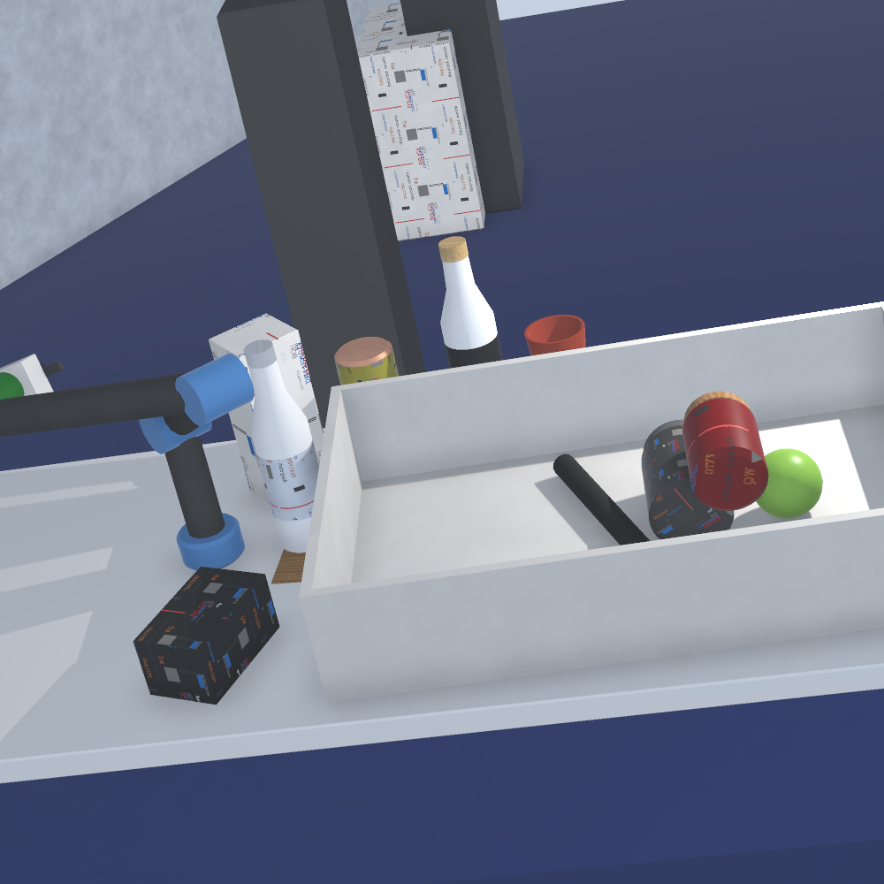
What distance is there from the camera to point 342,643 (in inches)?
66.65

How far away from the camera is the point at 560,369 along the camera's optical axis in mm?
1986

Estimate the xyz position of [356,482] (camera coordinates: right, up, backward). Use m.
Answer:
(-0.093, -0.044, -2.020)

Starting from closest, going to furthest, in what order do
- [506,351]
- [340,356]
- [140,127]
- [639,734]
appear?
[340,356], [639,734], [506,351], [140,127]

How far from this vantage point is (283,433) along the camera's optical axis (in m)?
1.894

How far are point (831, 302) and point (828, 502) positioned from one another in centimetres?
226.0

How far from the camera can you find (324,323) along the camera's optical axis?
343.9 cm

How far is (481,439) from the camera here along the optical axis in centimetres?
203.2

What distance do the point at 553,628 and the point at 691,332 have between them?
1.435 ft

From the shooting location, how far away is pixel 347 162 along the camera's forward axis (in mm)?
3275

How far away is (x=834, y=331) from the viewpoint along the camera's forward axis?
77.05 inches

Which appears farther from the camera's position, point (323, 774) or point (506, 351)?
point (506, 351)

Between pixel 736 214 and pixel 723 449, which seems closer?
pixel 723 449

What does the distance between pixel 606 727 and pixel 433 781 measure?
0.287 metres

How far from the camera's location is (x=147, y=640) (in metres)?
1.757

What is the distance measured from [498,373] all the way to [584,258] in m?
2.521

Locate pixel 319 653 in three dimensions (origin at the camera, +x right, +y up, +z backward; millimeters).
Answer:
(-112, -193, -1699)
